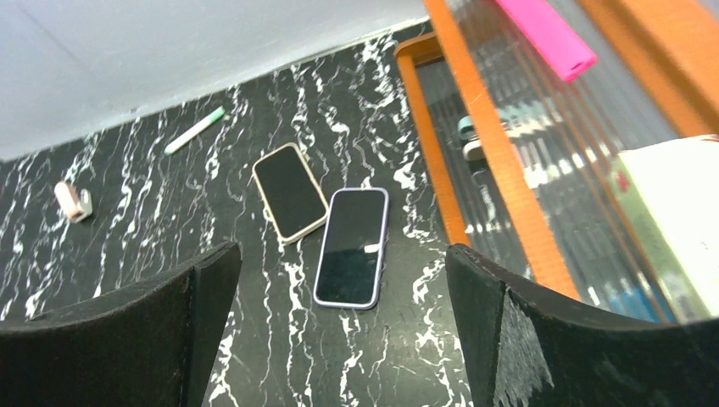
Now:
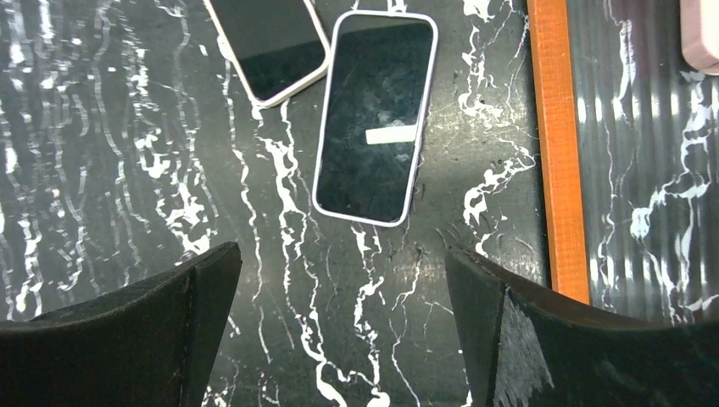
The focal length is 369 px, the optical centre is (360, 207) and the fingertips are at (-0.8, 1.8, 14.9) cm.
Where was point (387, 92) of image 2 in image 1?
[361, 226]
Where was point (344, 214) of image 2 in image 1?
[334, 302]
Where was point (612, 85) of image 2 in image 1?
[483, 215]
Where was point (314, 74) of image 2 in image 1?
[318, 221]
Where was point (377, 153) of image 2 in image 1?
[356, 260]
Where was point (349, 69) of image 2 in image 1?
[339, 217]
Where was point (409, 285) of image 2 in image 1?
[381, 354]
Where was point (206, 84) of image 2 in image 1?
[251, 234]
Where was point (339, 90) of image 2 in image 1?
[333, 227]
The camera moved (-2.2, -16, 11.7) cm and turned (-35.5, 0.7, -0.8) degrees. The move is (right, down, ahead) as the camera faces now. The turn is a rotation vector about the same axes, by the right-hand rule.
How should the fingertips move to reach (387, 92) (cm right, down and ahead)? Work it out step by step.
Same point in image 1: (361, 226)
Lens distortion: small
Without the rotation = (361, 226) rotated by (35.5, -0.7, 0.8) degrees = (358, -29)
Parallax in y = -29 - 92 = -121 px
Pixels from centre = -29 - 207 = -236 px
Depth = (focal length × move down - pixels from centre × move ahead) / parallax = (369 × (-16) - (-236) × 11.7) / (-121) = (-5904 - (-2761.2)) / (-121) = -3142.8 / (-121) = 26.0 cm
Right of the camera = (x - centre x) × depth / focal length = (387 - 360) × 26.0 / 369 = 1.9 cm
Down from the camera = (y - centre y) × depth / focal length = (92 - 207) × 26.0 / 369 = -8.1 cm
From the fingertips = (right, down, depth) - fingertips = (1.9, -8.1, 26.0) - (-0.8, 1.8, 14.9) = (2.7, -9.9, 11.1) cm
Would closing now pinch that exact spot? no
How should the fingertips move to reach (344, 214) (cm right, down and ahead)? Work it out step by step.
Same point in image 1: (334, 302)
Lens distortion: small
Without the rotation = (334, 302) rotated by (35.5, -0.7, 0.8) degrees = (329, 64)
Parallax in y = 64 - 214 = -150 px
Pixels from centre = 64 - 207 = -143 px
Depth = (focal length × move down - pixels from centre × move ahead) / parallax = (369 × (-16) - (-143) × 11.7) / (-150) = (-5904 - (-1673.1)) / (-150) = -4230.9 / (-150) = 28.2 cm
Right of the camera = (x - centre x) × depth / focal length = (344 - 360) × 28.2 / 369 = -1.2 cm
Down from the camera = (y - centre y) × depth / focal length = (214 - 207) × 28.2 / 369 = 0.5 cm
From the fingertips = (right, down, depth) - fingertips = (-1.2, 0.5, 28.2) - (-0.8, 1.8, 14.9) = (-0.4, -1.3, 13.3) cm
Would closing now pinch that exact spot? no
